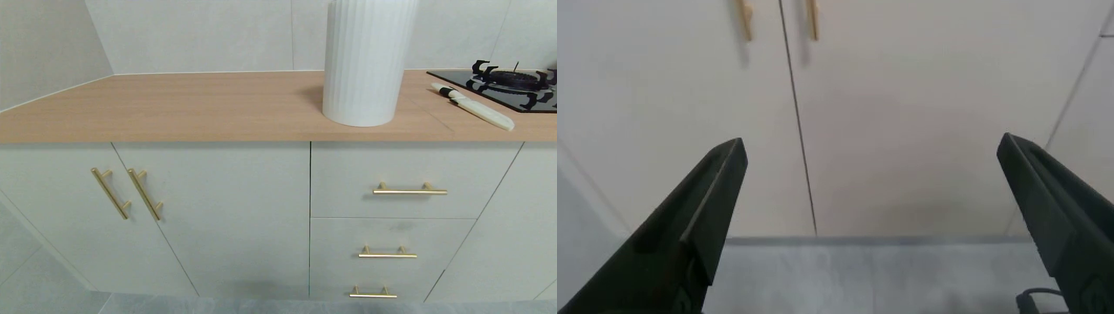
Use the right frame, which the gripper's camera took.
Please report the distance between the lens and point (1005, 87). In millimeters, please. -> 485
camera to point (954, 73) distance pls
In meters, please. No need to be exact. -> 0.47
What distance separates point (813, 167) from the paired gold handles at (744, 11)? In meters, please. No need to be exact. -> 0.29
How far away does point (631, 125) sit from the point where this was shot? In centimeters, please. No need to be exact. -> 54
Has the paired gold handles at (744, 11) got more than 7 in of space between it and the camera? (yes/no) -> yes
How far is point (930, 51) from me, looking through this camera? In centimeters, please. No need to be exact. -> 45
